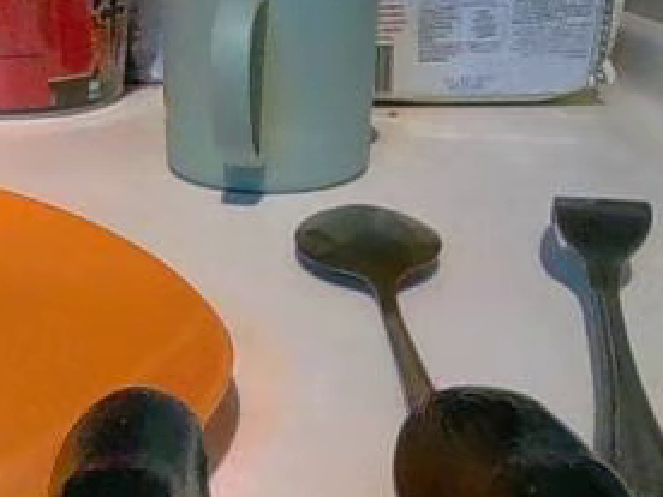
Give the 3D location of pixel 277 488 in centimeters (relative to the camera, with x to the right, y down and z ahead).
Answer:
(-1.0, 4.6, 18.0)

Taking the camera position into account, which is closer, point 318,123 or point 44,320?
point 44,320

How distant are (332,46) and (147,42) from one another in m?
0.200

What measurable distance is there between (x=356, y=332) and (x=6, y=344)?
0.087 metres

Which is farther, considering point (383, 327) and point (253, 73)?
point (253, 73)

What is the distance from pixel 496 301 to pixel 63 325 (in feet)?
0.381

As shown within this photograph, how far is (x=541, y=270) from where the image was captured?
293 millimetres

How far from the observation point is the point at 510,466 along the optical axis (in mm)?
82

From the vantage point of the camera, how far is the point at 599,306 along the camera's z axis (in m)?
0.255

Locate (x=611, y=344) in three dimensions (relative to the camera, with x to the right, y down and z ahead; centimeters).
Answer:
(6.6, 2.3, 23.6)

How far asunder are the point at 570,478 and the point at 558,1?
0.430m

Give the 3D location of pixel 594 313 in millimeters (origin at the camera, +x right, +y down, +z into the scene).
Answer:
(67, 17, 252)

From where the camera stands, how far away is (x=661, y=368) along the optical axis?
235 millimetres

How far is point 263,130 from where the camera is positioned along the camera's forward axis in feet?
1.135

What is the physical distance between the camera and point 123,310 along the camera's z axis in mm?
233

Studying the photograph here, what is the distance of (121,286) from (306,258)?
6.3cm

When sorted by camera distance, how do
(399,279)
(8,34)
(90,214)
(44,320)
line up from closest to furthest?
1. (44,320)
2. (399,279)
3. (90,214)
4. (8,34)

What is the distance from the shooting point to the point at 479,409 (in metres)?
0.094

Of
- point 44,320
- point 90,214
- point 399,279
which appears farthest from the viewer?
point 90,214

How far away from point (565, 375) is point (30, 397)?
0.123 meters

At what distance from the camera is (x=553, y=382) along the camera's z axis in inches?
8.86

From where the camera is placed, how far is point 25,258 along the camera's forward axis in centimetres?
26.1

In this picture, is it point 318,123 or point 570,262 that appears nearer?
point 570,262
